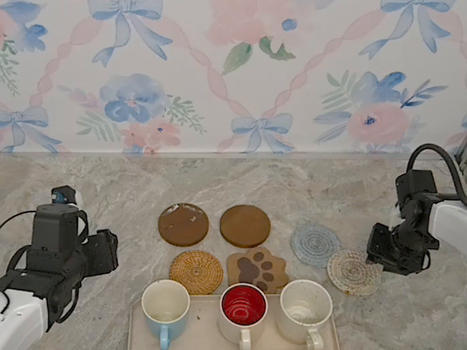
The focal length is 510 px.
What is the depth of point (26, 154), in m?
1.237
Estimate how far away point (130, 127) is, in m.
1.201
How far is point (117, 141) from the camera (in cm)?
123.2
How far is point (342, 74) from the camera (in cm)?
110.1
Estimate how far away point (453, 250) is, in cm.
106.2
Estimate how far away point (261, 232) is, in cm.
108.5
